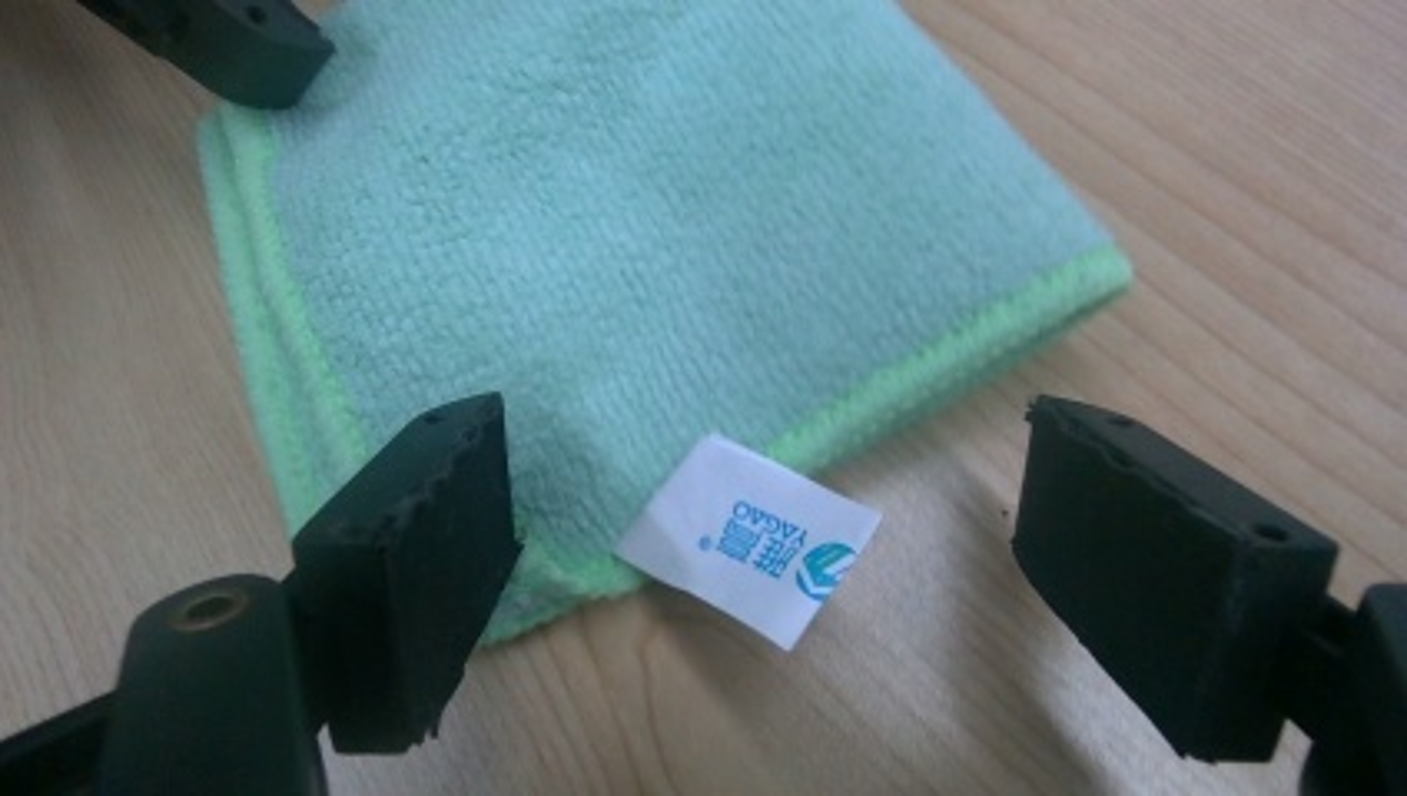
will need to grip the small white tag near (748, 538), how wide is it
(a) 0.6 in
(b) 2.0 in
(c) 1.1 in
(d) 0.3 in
c
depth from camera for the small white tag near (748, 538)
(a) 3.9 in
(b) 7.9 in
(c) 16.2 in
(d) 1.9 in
a
